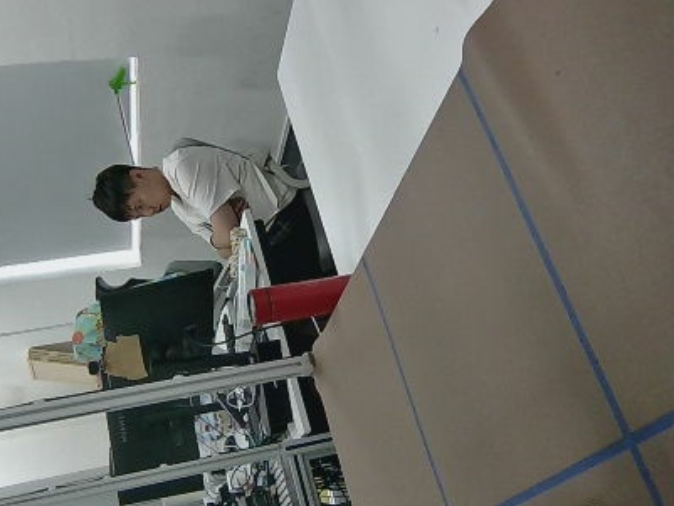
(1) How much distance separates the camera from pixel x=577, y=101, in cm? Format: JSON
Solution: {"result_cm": 64.2}
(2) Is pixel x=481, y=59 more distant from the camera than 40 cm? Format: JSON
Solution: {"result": true}
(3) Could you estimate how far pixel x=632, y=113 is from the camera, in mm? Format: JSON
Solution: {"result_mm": 585}
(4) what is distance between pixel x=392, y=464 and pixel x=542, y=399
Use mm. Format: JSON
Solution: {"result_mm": 448}
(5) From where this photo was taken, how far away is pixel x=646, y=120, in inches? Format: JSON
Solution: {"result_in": 22.6}
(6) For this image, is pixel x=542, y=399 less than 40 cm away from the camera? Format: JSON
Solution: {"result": false}
